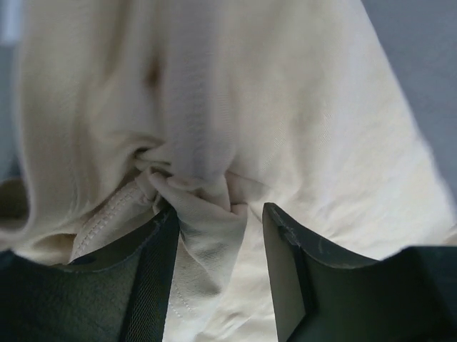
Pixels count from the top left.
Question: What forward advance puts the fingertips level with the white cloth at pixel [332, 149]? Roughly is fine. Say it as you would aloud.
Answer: three centimetres

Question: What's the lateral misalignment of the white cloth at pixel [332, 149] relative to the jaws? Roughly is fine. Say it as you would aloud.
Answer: six centimetres to the right

